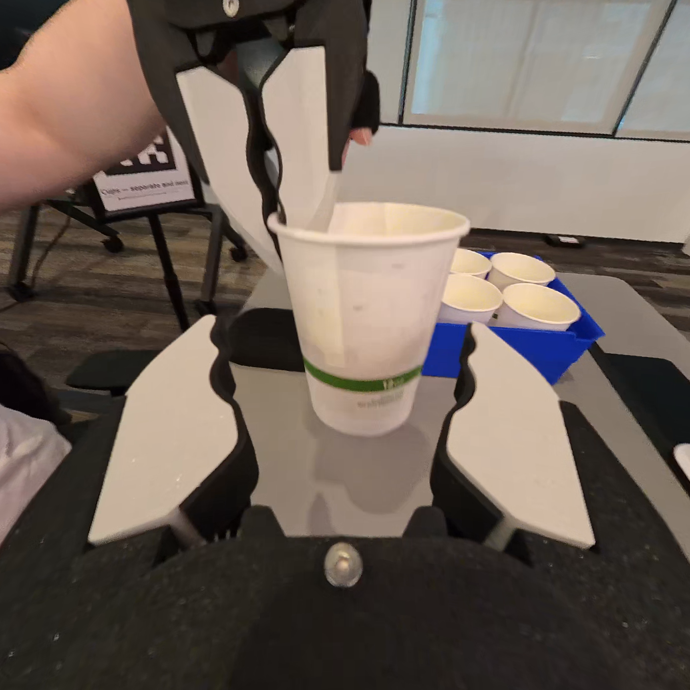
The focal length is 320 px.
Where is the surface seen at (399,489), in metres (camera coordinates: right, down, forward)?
(0.057, 0.149, 0.335)

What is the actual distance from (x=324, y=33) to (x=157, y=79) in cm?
7.1

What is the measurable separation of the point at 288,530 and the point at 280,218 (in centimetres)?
27.9

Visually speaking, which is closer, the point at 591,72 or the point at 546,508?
the point at 546,508

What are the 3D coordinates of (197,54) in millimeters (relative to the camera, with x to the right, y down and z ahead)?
(-58, -114, 125)

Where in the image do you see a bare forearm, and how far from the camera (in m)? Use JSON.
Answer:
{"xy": [44, 123], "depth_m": 0.263}

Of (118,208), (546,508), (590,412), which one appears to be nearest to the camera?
(546,508)

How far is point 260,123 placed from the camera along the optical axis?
0.140 meters

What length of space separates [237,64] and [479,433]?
0.584ft

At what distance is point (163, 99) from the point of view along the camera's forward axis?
0.133 m

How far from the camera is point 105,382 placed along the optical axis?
0.579m

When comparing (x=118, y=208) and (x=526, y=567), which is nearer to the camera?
(x=526, y=567)

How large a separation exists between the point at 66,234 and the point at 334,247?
329.7cm

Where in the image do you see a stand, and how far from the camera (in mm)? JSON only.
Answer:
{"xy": [144, 172], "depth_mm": 723}

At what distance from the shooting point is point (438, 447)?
0.074 meters

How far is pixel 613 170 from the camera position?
2413mm

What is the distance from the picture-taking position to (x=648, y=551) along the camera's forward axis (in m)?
0.055

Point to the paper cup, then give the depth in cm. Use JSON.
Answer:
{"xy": [363, 318], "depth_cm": 13.3}

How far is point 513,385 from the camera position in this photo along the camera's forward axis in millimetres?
90

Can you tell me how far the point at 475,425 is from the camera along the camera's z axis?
77 millimetres

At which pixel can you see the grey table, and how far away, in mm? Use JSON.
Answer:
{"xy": [335, 476], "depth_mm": 343}
